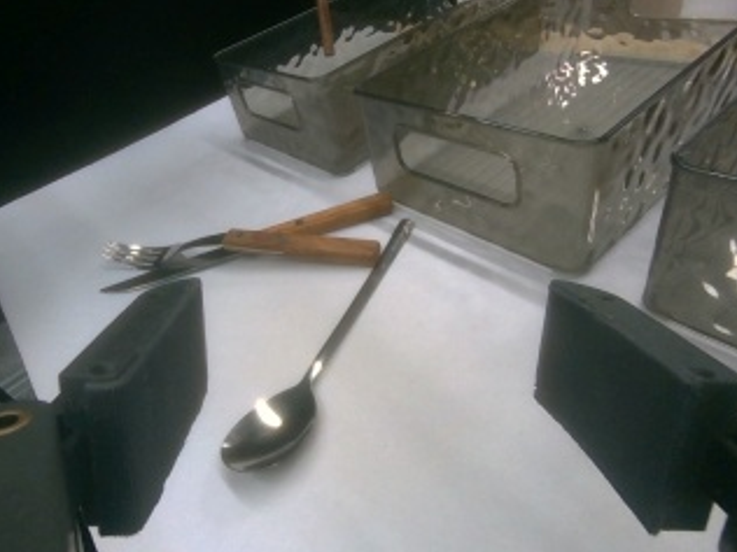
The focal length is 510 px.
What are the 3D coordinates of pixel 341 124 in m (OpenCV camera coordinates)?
(-0.020, -0.107, 0.357)

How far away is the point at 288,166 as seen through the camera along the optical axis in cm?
41.1

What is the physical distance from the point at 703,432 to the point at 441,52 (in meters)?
0.321

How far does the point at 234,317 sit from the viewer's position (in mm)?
287

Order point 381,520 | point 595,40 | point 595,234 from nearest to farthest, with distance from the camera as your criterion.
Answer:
point 381,520 < point 595,234 < point 595,40

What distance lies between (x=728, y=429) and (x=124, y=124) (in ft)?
4.050

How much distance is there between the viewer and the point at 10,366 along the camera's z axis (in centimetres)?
127.9

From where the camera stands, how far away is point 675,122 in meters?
0.258

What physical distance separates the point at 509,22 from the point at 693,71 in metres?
0.166

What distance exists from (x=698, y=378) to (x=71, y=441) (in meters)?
0.081

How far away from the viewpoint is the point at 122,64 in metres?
1.028

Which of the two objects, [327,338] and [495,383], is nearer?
[495,383]

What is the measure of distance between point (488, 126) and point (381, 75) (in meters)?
0.100

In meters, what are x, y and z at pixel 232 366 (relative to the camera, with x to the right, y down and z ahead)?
(-0.072, 0.048, 0.260)

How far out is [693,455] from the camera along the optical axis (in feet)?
0.229

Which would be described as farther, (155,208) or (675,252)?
(155,208)

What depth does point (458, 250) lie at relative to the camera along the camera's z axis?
0.296 m

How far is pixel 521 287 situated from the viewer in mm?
267

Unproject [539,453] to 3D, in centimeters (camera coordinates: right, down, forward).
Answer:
(6.6, 6.9, 20.2)

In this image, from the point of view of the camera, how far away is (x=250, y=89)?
0.404 m

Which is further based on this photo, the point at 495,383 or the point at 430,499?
the point at 495,383

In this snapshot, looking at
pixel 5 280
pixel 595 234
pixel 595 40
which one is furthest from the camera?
pixel 595 40

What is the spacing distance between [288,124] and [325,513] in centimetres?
29.3
